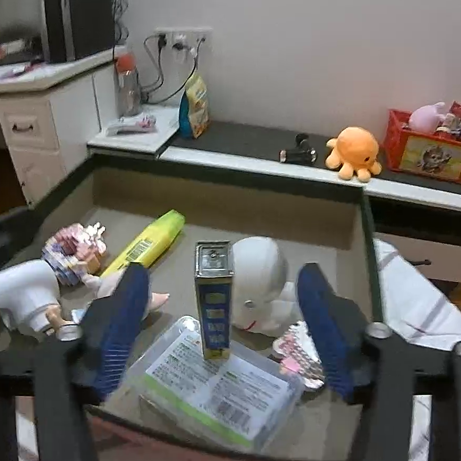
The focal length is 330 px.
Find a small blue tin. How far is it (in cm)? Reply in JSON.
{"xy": [213, 296], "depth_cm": 12.7}
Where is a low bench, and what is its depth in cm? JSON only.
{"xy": [427, 191], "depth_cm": 91.1}
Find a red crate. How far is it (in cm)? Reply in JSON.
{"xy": [430, 149], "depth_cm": 94.1}
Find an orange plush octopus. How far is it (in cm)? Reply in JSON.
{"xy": [354, 152], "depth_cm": 95.5}
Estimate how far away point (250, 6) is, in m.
1.07
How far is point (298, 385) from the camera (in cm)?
15.3
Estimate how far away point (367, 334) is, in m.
0.07
